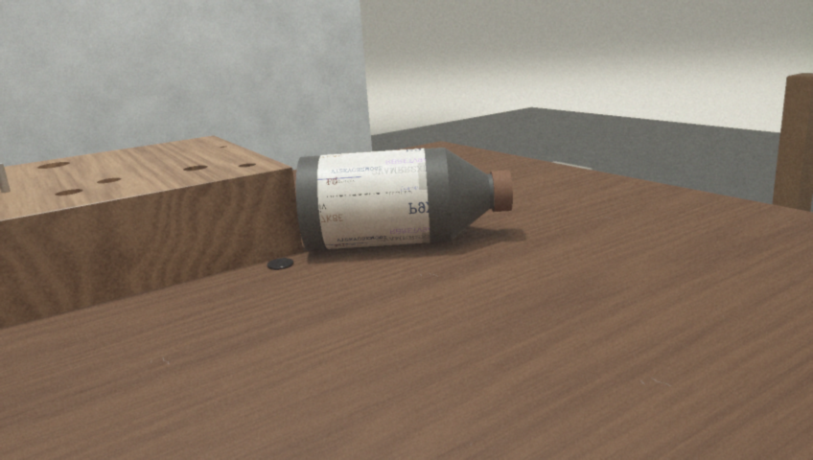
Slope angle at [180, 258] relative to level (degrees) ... 90
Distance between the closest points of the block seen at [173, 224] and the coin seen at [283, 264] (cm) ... 0.6
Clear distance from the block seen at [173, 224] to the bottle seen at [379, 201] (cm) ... 0.5
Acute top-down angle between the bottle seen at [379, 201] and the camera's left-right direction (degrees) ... 0
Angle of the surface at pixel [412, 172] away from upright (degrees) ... 45
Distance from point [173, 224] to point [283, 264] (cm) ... 7.7
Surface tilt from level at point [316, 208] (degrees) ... 81
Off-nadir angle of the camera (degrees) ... 72
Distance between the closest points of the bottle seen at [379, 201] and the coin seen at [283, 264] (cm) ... 1.3
